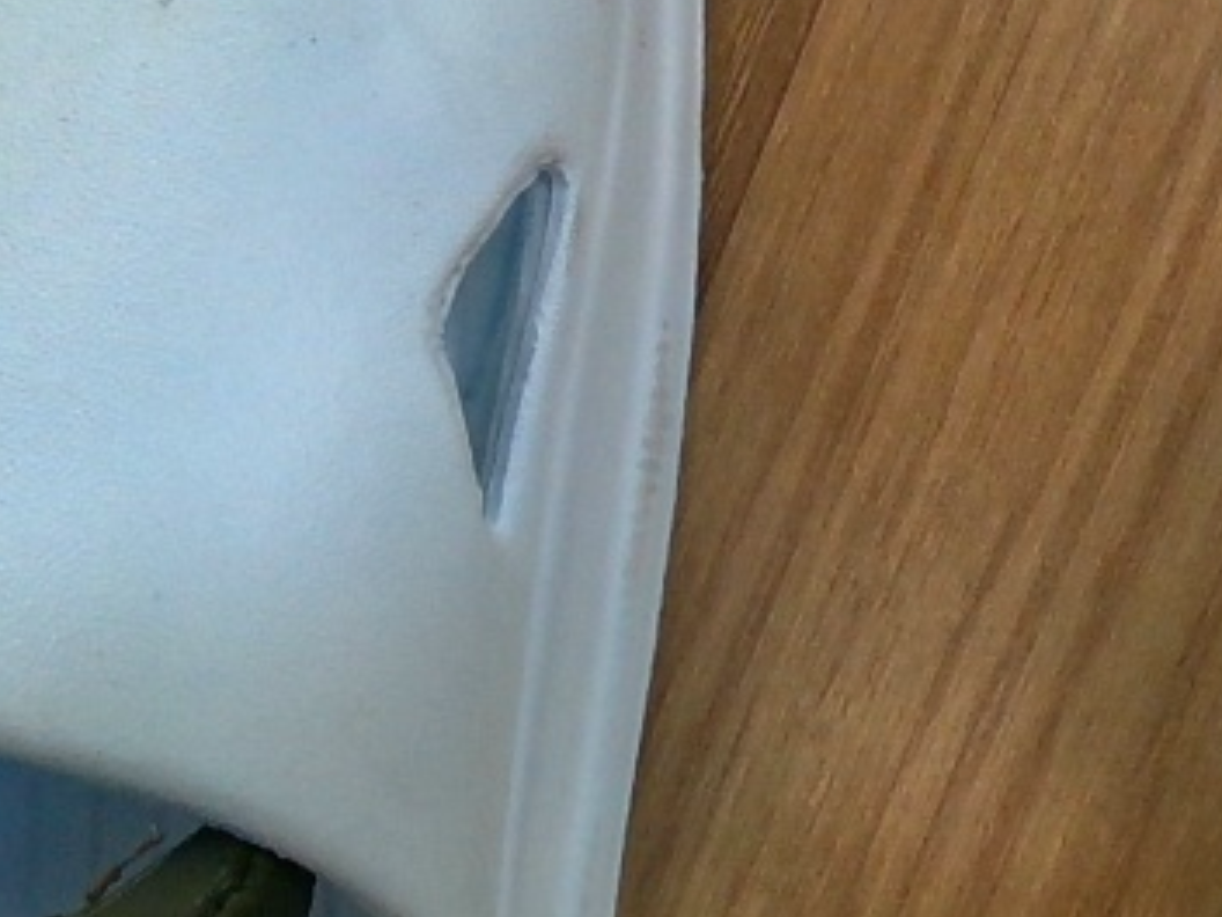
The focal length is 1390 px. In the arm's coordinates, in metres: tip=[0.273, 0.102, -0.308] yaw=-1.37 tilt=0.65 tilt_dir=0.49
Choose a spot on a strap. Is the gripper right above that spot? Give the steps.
Strap: pixel (119, 362)
Where the gripper would land: (924, 786)
Error right in the picture ≈ -0.046 m
Error up in the picture ≈ 0.031 m
Picture right, in the arm's axes = (cos(yaw), sin(yaw)) = (cos(-1.37), sin(-1.37)) = (0.199, -0.980)
Picture up, in the arm's axes = (-sin(yaw), cos(yaw)) = (0.980, 0.199)
Move = error right · picture right + error up · picture up = -0.046 · (0.199, -0.980) + 0.031 · (0.980, 0.199) = (0.021, 0.051) m
New position = tip + move = (0.273, 0.102) + (0.021, 0.051) = (0.294, 0.153) m
Distance to move = √(0.021² + 0.051²) = 0.055 m
Lined up (within 0.02 m)? 0.055 ≥ 0.02, so no
